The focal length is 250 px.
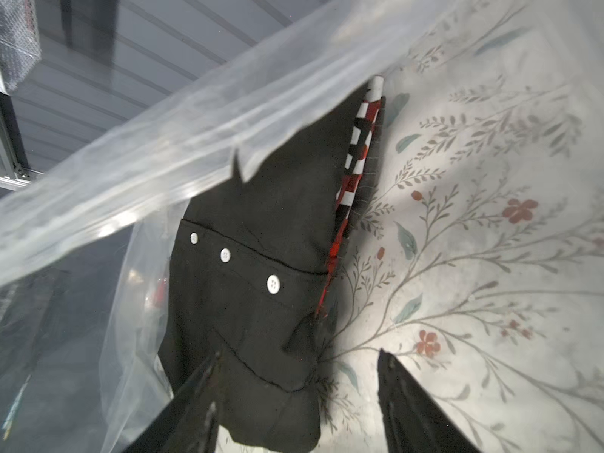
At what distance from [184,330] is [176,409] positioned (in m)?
0.200

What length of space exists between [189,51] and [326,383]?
49.1cm

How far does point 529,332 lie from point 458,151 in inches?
4.29

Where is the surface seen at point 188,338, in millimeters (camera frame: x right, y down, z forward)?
(-107, 98, 242)

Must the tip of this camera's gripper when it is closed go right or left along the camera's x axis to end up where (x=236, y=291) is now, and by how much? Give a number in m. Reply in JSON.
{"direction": "left", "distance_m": 0.052}

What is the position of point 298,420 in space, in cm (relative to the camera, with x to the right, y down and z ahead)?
(-0.3, 12.9, 18.3)

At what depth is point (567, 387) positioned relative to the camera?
0.363ft

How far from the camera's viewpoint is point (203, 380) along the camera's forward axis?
0.079 metres

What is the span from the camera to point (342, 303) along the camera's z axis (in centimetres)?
22.9

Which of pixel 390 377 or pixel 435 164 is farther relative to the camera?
pixel 435 164

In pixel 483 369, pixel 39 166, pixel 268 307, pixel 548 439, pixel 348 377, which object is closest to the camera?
pixel 548 439

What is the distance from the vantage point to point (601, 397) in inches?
4.06

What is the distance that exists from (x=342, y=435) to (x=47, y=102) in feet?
2.319

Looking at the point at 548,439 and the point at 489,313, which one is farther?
the point at 489,313

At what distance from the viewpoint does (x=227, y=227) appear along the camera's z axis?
0.681 feet

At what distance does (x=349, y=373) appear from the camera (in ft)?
0.674

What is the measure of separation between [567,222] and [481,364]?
8.0cm

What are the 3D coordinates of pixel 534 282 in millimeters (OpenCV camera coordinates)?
(117, 26, 127)

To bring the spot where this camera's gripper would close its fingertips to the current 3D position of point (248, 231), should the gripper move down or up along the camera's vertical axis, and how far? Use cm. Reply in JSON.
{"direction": "up", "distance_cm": 4.5}

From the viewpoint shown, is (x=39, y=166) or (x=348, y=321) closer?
(x=348, y=321)

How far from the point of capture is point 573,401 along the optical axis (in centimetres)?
10.8

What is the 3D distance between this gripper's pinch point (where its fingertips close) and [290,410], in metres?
0.109

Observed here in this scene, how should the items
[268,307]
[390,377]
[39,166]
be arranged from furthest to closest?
[39,166] > [268,307] > [390,377]

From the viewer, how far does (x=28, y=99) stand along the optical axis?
0.482 meters

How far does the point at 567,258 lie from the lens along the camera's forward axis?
0.392 ft

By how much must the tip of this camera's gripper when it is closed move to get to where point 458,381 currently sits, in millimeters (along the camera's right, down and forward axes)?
(87, 32, 48)

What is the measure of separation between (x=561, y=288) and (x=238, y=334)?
0.632ft
